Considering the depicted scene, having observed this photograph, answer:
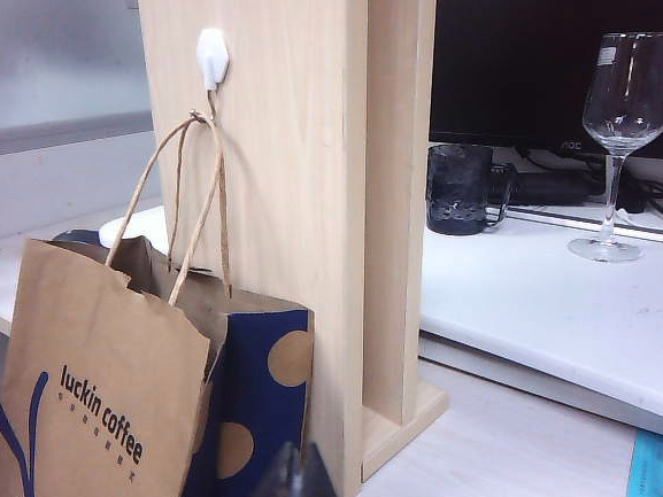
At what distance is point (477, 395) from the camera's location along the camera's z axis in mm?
430

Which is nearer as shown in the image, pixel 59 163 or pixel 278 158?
pixel 278 158

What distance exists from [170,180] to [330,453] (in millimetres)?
221

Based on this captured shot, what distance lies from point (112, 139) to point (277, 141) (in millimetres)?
736

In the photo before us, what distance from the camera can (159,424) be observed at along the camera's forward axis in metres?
0.26

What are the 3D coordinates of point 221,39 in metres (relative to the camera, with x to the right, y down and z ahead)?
(-0.065, -0.124, 0.312)

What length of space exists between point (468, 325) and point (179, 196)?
252 mm

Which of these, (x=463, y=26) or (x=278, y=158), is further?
(x=463, y=26)

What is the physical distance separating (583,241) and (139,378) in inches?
19.61

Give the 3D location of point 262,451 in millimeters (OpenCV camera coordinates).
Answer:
(-39, 116, 302)

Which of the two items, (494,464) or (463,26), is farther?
(463,26)

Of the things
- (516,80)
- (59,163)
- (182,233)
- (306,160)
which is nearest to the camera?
(306,160)

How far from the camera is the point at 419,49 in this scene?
0.29m

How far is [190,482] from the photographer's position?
0.840 ft

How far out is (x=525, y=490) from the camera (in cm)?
34.0

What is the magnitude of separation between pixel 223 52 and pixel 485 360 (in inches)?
12.26

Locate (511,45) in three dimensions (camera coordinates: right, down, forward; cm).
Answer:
(23.0, -25.9, 66.0)

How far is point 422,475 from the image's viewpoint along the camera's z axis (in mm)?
355

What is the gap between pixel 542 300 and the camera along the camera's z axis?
0.47 meters

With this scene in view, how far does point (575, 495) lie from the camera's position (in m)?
0.33

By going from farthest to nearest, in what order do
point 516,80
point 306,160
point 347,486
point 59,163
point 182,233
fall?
1. point 59,163
2. point 516,80
3. point 182,233
4. point 347,486
5. point 306,160

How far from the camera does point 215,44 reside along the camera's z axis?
0.31 m

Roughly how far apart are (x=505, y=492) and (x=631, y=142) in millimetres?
362
